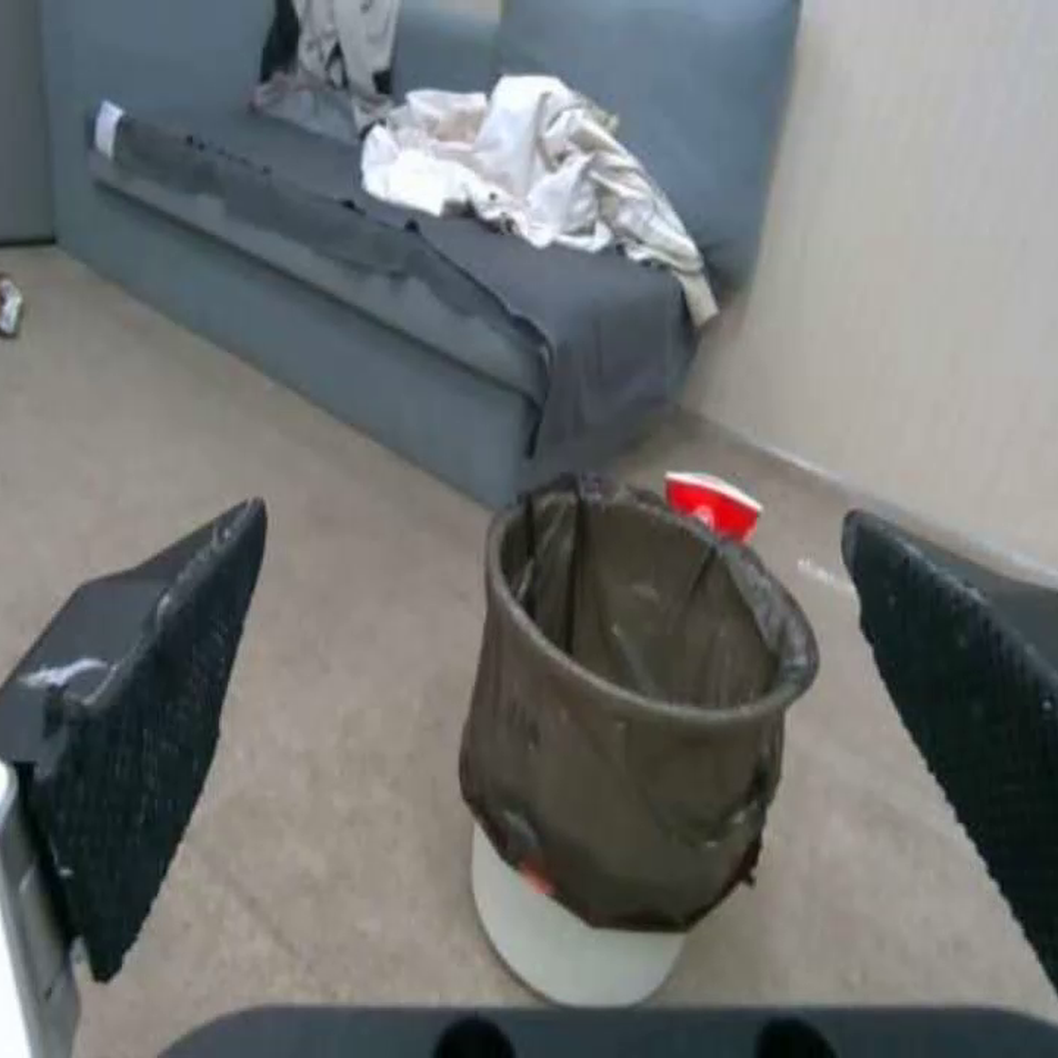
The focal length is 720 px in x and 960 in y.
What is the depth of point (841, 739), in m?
0.895
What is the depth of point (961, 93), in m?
1.313
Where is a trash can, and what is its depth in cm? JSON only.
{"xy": [648, 659], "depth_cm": 66.9}
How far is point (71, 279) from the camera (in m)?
1.635
